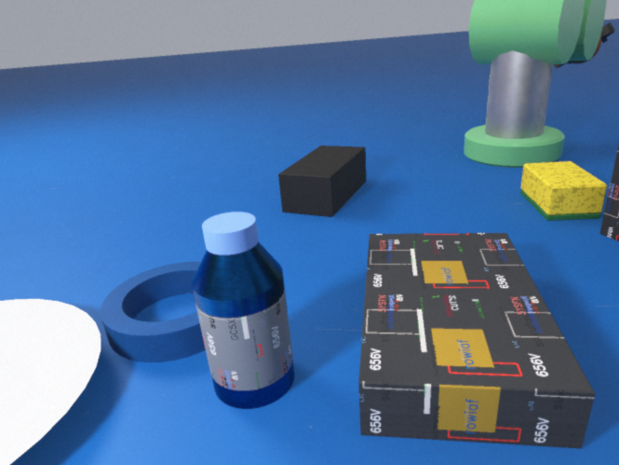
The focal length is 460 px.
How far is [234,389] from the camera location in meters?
0.278

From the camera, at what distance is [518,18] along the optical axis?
59.8 centimetres

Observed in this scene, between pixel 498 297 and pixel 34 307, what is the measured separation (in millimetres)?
354

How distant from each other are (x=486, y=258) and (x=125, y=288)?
290mm

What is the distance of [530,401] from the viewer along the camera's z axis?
0.231 meters

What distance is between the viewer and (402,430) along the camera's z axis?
252mm

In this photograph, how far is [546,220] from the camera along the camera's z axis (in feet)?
1.621

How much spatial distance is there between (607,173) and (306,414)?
55.0 centimetres

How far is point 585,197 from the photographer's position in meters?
0.478

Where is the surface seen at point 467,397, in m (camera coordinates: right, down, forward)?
(0.081, 0.085, 0.235)

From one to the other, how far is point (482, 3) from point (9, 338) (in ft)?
2.185

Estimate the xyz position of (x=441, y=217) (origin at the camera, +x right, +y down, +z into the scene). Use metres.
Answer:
(0.150, -0.017, 0.522)

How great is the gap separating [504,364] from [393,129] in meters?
0.742

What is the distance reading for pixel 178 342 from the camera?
326 mm

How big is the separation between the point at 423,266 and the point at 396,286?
1.41 inches

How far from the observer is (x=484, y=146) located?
0.671 meters

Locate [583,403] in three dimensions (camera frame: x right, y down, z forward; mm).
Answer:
(136, 85, 227)

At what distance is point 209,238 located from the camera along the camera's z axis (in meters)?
0.251
